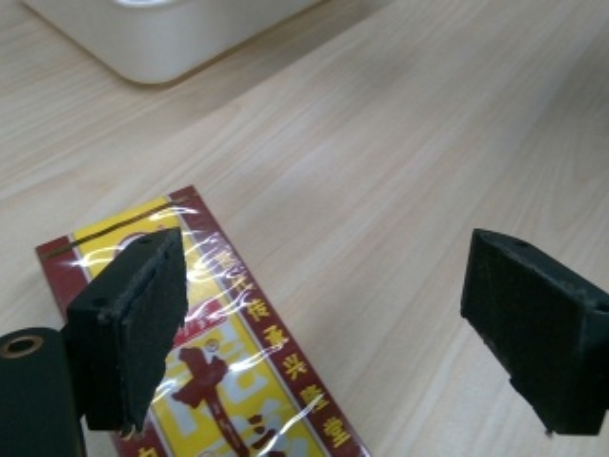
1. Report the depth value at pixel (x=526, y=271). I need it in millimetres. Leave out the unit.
80
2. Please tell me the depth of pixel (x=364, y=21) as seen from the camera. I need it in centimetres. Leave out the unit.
28.8
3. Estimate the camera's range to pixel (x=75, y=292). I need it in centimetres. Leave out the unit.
12.9
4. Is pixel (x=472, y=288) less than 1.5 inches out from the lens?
No.
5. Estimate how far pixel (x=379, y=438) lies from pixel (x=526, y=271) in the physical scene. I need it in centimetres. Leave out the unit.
9.4
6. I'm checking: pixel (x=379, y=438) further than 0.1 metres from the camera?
Yes.
